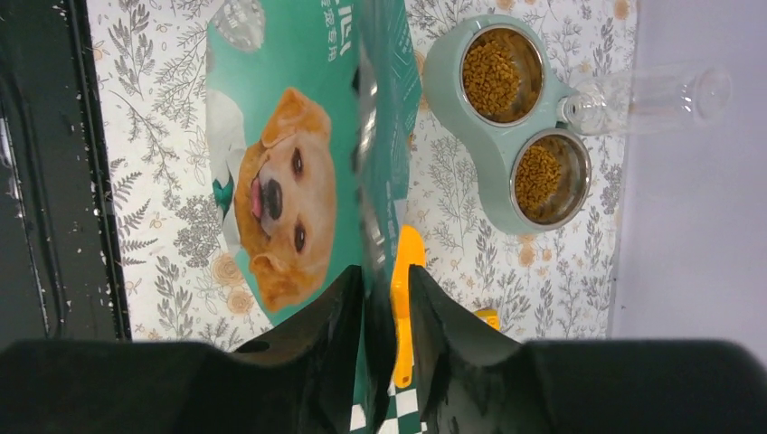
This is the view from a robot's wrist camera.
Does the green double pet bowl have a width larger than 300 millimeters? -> nope
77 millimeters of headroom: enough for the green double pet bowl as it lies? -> yep
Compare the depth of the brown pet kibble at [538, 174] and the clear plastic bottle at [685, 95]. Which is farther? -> brown pet kibble
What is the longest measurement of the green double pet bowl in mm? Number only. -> 295
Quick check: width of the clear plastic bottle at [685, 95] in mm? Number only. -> 66
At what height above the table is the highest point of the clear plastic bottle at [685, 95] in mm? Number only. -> 223
